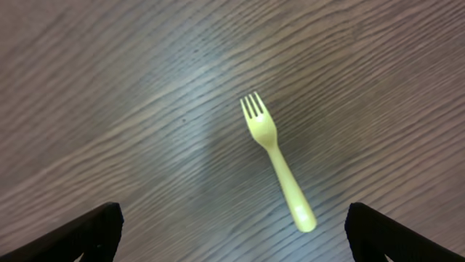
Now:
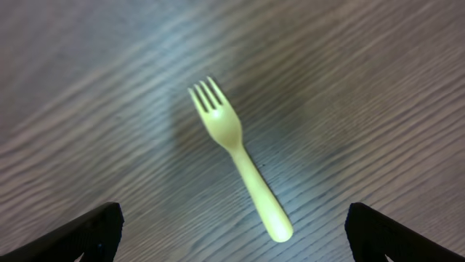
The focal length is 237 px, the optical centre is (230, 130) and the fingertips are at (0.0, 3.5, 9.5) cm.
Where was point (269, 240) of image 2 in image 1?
[295, 230]
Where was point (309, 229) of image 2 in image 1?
[330, 224]
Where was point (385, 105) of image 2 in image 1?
[392, 120]
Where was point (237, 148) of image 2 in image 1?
[273, 148]
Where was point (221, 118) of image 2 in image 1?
[261, 123]
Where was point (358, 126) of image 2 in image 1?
[370, 136]
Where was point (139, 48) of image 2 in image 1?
[204, 70]
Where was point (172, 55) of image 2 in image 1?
[228, 76]
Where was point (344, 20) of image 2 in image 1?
[357, 53]
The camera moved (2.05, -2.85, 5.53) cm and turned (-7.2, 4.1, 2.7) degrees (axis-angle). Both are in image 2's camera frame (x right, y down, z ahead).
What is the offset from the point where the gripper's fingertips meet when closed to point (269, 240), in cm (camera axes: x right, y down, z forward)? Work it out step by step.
In image 1: (295, 230)
Lens distortion: small
Corrected for the turn = (295, 230) rotated by (7.2, -4.1, -2.7) degrees = (278, 193)
Disparity in y = 193 - 240 = -47 px
Pixels from centre = 193 - 130 = 63 px
Depth = (focal length * move down - pixels from centre * move ahead) / disparity = (237 * (-2.85) - 63 * 5.53) / (-47) = (-675.45 - 348.39) / (-47) = -1023.84 / (-47) = 21.8 cm
Right of the camera = (x - centre x) * depth / focal length = (269 - 230) * 21.8 / 237 = 3.6 cm
Down from the camera = (y - centre y) * depth / focal length = (240 - 130) * 21.8 / 237 = 10.1 cm
From the fingertips = (right, down, depth) - fingertips = (3.6, 10.1, 21.8) - (0.0, 3.5, 9.5) = (3.6, 6.6, 12.3) cm
If I closed now, would that point be between the fingertips? no
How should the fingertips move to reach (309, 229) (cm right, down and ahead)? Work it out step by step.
In image 1: (330, 224)
Lens distortion: small
Corrected for the turn = (330, 224) rotated by (7.2, -4.1, -2.7) degrees = (310, 185)
Disparity in y = 185 - 229 = -44 px
Pixels from centre = 185 - 130 = 55 px
Depth = (focal length * move down - pixels from centre * move ahead) / disparity = (237 * (-2.85) - 55 * 5.53) / (-44) = (-675.45 - 304.15) / (-44) = -979.6 / (-44) = 22.3 cm
Right of the camera ≈ 7.5 cm
Down from the camera ≈ 9.4 cm
From the fingertips = (right, down, depth) - fingertips = (7.5, 9.4, 22.3) - (0.0, 3.5, 9.5) = (7.5, 5.9, 12.8) cm
If I closed now, would that point be between the fingertips? no
